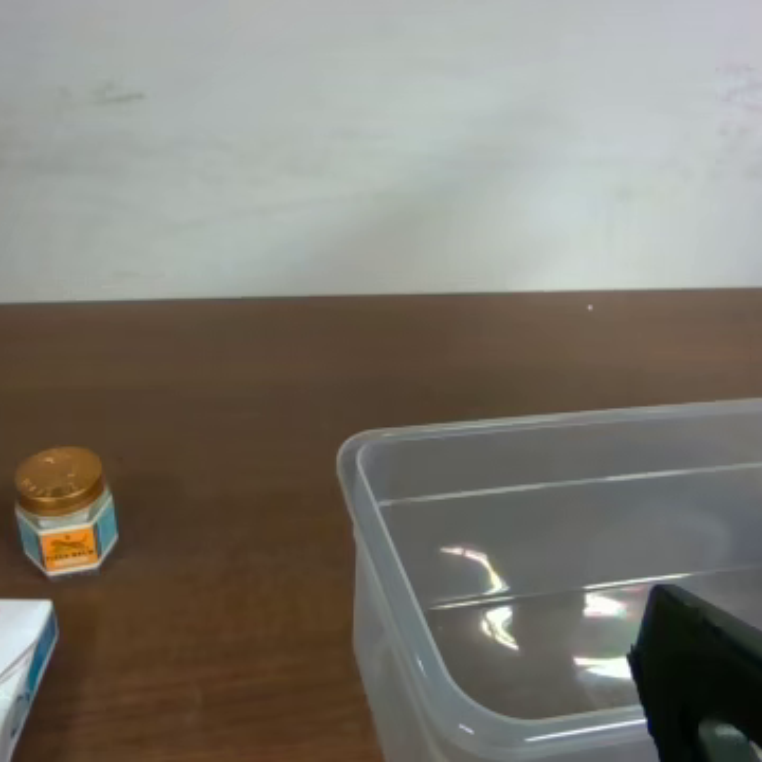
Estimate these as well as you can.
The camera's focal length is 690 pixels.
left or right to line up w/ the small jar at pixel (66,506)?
left

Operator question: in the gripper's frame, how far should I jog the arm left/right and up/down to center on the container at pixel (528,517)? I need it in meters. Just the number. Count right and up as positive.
[+0.093, -0.110]

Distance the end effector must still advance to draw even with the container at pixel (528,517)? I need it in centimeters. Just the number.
17.0

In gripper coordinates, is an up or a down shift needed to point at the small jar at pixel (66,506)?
down

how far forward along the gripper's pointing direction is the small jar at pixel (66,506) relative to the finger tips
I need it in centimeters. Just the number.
17.8

